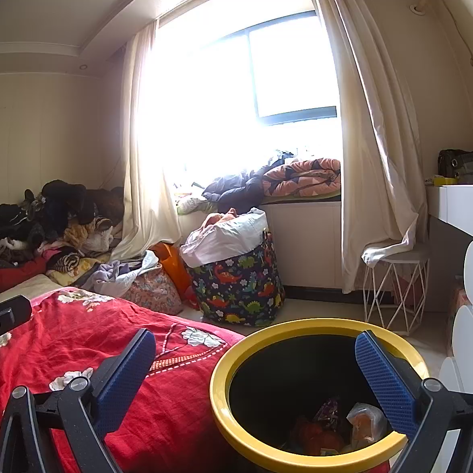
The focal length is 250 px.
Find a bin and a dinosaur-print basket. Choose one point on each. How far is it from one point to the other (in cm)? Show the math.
Bin: at (283, 370), depth: about 37.4 cm
Dinosaur-print basket: at (240, 288), depth: about 127.9 cm
Difference across the image: about 13.1 cm
Depth difference = 127.9 - 37.4 = 90.5 cm
Straight-line distance = sqrt(difference across the image^2 + depth difference^2) = sqrt(13.1^2 + 90.5^2) = 91.4 cm
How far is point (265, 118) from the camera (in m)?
2.054
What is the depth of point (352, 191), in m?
1.141
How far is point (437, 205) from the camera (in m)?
0.838
